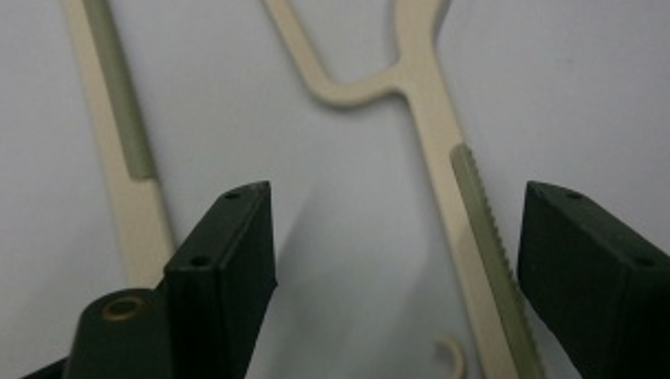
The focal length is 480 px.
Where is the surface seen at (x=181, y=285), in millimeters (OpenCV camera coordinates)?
(-20, 13, 64)

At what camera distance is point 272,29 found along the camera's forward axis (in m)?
0.142

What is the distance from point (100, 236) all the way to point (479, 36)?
0.380 ft

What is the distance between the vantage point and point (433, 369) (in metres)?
0.103

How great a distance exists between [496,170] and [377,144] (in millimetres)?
32

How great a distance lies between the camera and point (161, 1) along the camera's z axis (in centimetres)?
14.8

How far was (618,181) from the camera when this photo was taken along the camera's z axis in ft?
0.390

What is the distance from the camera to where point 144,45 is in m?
0.141

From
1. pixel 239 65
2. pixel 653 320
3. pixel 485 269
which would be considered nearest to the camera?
pixel 653 320

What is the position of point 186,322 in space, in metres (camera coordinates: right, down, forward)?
(-0.020, 0.018, 0.065)

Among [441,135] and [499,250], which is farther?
[441,135]

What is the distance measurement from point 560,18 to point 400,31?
5.0 cm

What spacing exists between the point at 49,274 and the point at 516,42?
13.8cm

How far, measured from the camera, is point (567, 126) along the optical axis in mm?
125

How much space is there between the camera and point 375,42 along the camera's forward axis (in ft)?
0.453

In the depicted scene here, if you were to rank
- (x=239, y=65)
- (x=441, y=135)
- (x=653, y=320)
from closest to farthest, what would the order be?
(x=653, y=320) < (x=441, y=135) < (x=239, y=65)

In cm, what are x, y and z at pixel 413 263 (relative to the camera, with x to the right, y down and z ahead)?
(1.9, 1.7, 11.3)

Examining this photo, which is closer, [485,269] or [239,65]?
[485,269]

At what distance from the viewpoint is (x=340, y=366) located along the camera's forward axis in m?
0.105

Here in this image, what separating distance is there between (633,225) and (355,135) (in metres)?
0.072

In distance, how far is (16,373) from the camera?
0.097 meters
